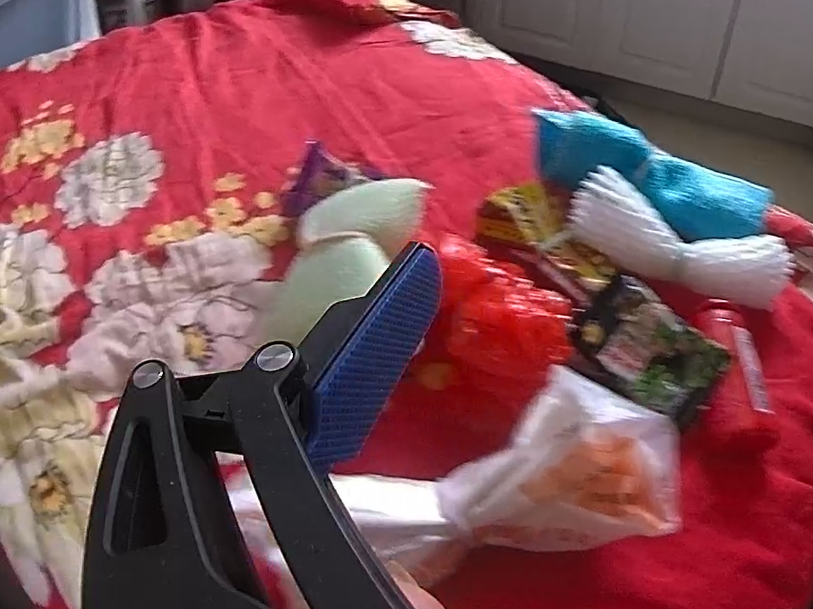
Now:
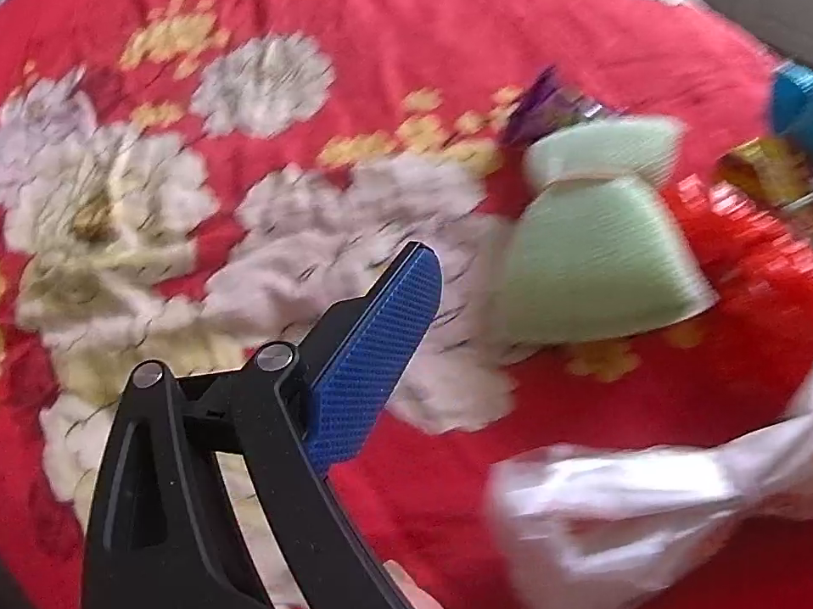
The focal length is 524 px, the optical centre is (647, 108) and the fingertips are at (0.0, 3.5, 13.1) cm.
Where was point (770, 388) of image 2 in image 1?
[498, 423]
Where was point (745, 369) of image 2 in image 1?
[474, 405]
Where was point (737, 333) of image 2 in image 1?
[459, 372]
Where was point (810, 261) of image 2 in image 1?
[518, 301]
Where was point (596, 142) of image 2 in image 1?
[342, 207]
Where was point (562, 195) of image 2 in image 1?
[307, 256]
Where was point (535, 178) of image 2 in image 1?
[300, 244]
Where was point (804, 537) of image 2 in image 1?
[552, 568]
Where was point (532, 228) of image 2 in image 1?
[284, 287]
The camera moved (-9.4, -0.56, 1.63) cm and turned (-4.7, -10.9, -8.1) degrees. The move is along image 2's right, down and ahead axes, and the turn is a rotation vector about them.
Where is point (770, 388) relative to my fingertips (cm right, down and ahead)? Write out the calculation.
Match in image 1: (498, 423)
Lens distortion: too large to triangulate
Depth by eye: about 19.4 cm
Right of the camera: about 5.2 cm
Down from the camera: about 11.8 cm
From the fingertips = (right, down, depth) - fingertips = (5.2, 11.8, 19.4) - (0.0, 3.5, 13.1) = (5.2, 8.3, 6.3) cm
Between the fingers? no
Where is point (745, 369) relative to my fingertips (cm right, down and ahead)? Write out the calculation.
Match in image 1: (474, 405)
Lens distortion: too large to triangulate
Depth by eye: about 19.5 cm
Right of the camera: about 4.1 cm
Down from the camera: about 10.8 cm
From the fingertips = (right, down, depth) - fingertips = (4.1, 10.8, 19.5) - (0.0, 3.5, 13.1) = (4.1, 7.3, 6.4) cm
Between the fingers? no
